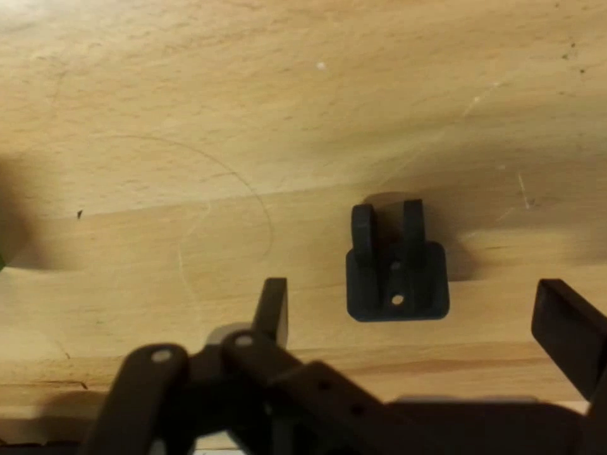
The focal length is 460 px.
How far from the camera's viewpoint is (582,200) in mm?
168

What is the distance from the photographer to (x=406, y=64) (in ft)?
0.490

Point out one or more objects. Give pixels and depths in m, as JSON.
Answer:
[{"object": "black bracket", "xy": [397, 282], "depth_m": 0.182}]

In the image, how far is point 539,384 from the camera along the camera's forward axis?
0.771 feet

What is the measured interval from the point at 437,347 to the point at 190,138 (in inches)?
6.07

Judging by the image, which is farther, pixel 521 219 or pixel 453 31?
pixel 521 219

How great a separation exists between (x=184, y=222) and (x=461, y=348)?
147 mm

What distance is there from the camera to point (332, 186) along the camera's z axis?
0.597 feet

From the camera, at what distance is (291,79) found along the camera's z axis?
159mm

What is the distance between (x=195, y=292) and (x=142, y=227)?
4.3cm

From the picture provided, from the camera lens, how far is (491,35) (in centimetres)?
14.0

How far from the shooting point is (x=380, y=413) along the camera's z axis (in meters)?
0.082

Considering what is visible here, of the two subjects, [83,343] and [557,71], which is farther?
[83,343]

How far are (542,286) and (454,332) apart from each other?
7.6cm

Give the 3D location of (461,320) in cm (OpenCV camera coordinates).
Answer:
(7.5, 4.4, 21.6)

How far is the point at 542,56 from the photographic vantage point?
0.141m

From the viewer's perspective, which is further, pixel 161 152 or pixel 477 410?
pixel 161 152

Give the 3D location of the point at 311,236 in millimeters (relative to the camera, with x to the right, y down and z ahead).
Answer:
(3, 4, 199)
